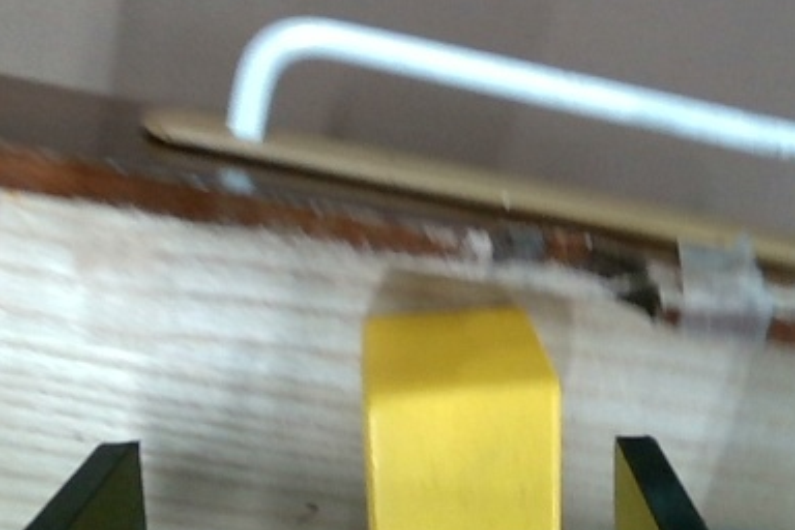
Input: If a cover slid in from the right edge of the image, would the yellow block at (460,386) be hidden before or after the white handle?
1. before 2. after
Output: 1
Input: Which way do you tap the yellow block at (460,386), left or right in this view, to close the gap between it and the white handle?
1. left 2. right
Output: 1
